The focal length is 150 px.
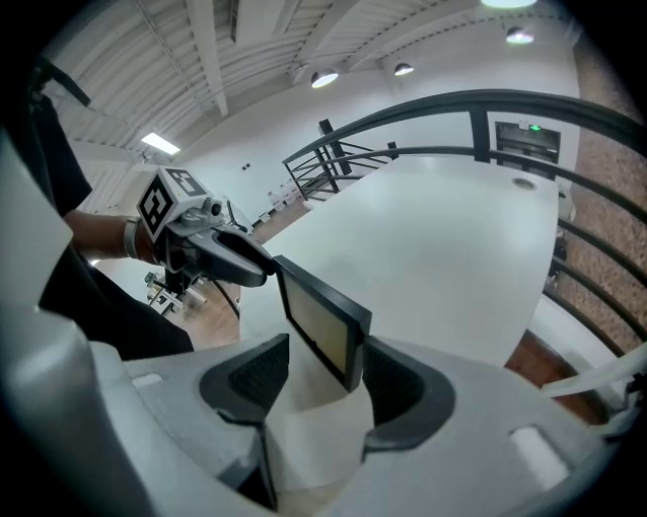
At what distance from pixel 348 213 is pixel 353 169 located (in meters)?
3.115

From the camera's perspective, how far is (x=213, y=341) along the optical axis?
1.453 meters

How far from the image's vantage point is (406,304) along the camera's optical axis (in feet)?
0.586

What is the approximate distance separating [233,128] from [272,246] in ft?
12.415

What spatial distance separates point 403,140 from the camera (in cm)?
301.2

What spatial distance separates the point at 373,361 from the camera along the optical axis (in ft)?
0.230

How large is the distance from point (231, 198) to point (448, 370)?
3.953 meters

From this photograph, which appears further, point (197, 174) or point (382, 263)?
point (197, 174)

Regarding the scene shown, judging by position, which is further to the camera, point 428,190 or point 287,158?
point 287,158

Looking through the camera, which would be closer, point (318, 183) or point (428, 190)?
point (428, 190)

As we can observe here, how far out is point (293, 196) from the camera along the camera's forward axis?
3.547 metres

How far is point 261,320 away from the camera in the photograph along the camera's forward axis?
0.890 ft

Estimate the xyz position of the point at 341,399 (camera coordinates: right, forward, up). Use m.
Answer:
(0.020, 0.133, -0.157)

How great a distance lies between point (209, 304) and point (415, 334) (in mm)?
2766

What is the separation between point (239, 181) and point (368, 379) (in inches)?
153.47

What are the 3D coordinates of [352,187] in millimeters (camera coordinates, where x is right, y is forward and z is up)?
(107, 538, 267)

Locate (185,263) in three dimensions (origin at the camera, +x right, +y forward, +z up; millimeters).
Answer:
(-186, 166, -5)

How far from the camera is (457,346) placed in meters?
0.116

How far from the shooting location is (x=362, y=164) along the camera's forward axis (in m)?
2.900

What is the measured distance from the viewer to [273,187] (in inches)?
129.75

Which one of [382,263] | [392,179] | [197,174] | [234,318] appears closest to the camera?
[382,263]

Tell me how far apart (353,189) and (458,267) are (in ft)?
1.454

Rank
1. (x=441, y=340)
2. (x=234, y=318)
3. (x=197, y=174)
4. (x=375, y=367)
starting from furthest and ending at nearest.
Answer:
1. (x=197, y=174)
2. (x=234, y=318)
3. (x=441, y=340)
4. (x=375, y=367)
